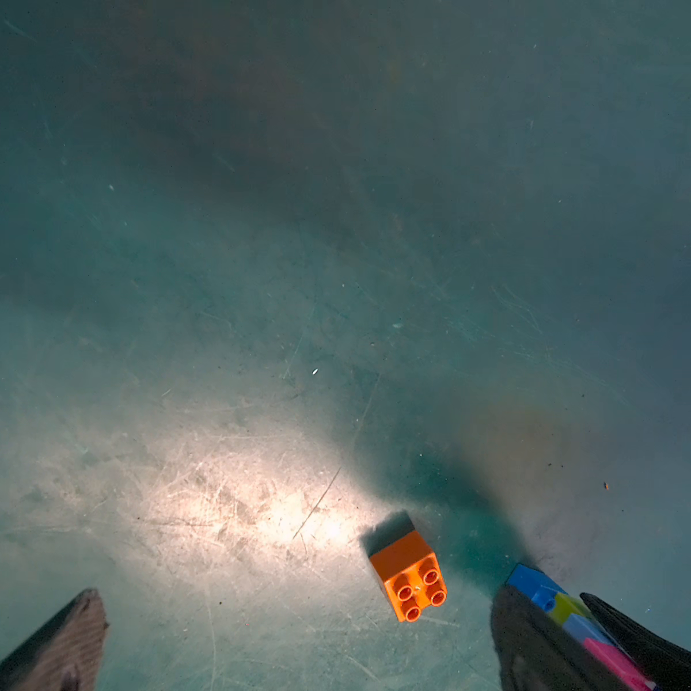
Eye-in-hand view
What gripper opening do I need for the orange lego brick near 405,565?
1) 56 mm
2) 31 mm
2
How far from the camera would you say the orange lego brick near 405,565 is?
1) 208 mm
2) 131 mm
1
